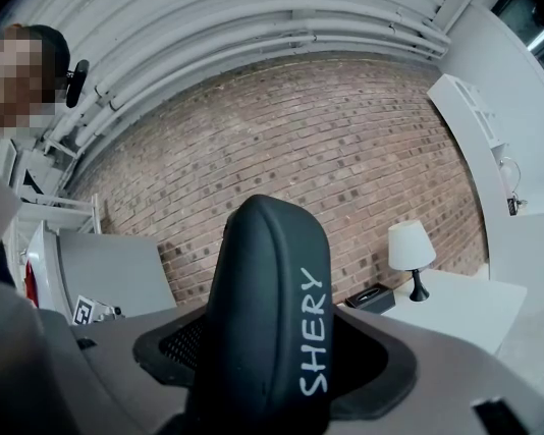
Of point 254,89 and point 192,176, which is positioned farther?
point 254,89

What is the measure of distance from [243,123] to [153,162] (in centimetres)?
65.3

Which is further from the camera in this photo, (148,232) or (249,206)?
(148,232)

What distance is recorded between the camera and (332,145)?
31.62 inches

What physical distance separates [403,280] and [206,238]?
44.98 inches

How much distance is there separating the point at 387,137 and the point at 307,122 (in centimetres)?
53.5

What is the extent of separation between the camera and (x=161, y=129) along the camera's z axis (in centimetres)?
90.1

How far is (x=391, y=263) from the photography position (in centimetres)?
56.6

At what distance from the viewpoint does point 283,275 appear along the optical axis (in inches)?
2.85

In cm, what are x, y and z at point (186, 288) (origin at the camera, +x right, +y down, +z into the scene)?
(-48.0, 39.2, 73.9)

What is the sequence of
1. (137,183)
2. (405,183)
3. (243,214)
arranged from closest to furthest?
1. (243,214)
2. (405,183)
3. (137,183)

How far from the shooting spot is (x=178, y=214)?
79.9 cm

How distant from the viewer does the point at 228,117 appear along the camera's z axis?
868mm

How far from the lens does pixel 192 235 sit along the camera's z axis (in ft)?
2.55

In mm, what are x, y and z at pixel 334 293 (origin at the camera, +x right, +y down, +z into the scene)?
(323, 388, 693)

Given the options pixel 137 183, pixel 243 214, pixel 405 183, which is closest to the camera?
pixel 243 214

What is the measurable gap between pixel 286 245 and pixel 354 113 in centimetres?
114.5

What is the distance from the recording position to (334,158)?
791mm

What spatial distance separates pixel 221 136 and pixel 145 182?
59.3 centimetres

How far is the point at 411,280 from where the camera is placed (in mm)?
651

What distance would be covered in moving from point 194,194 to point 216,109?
1.958ft

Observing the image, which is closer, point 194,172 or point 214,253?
point 214,253

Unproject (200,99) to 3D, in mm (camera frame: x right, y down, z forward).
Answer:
(-516, -866, 916)
